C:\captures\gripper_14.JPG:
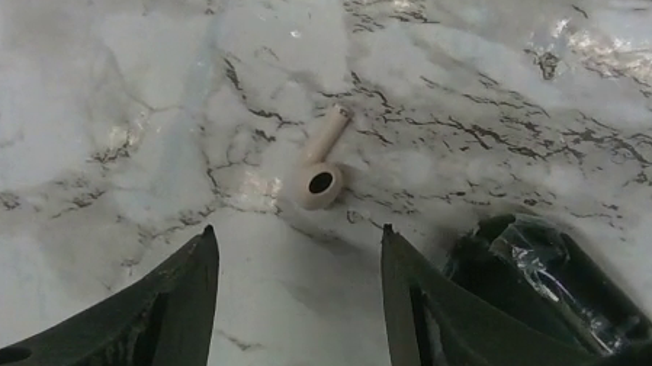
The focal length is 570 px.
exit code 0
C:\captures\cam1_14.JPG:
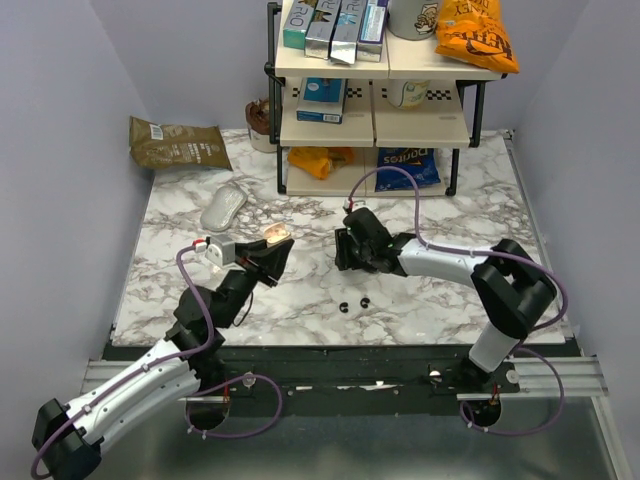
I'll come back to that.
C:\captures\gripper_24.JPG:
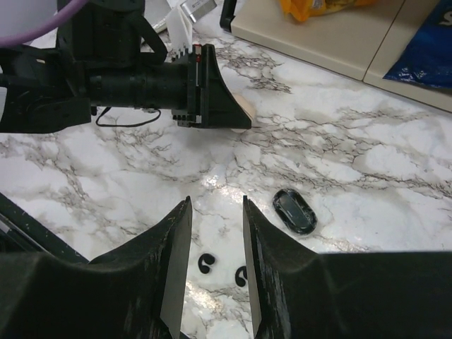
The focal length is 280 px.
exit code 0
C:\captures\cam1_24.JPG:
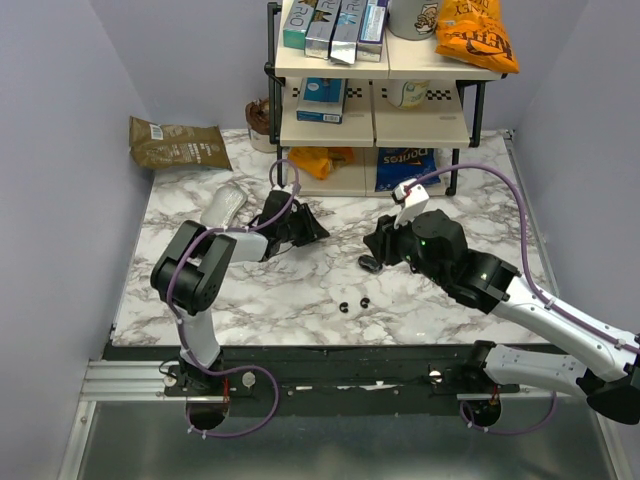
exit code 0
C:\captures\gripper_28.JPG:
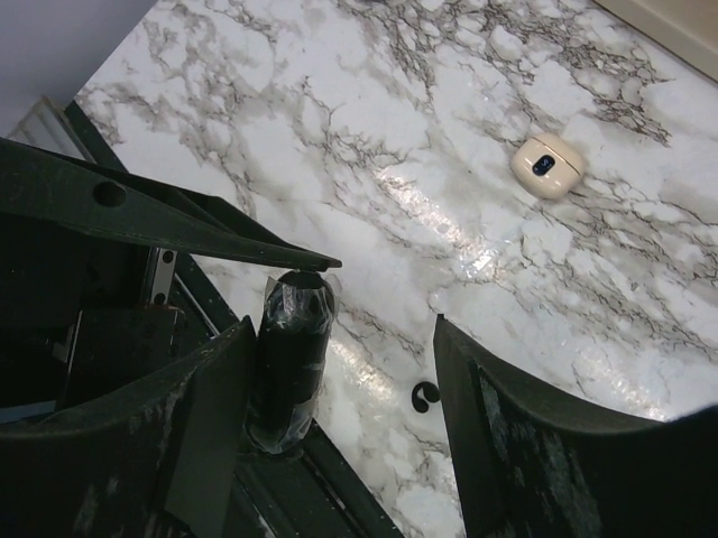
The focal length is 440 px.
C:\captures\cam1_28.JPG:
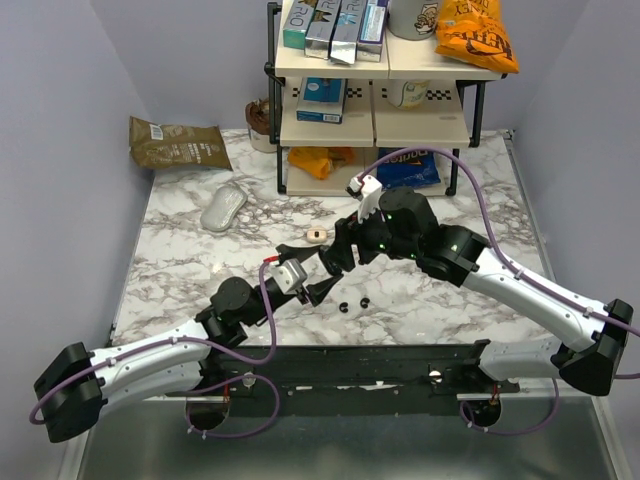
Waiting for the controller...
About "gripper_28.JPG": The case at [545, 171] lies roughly 0.275m from the fingertips.
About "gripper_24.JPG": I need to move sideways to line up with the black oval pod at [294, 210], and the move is 0.093m to the right.
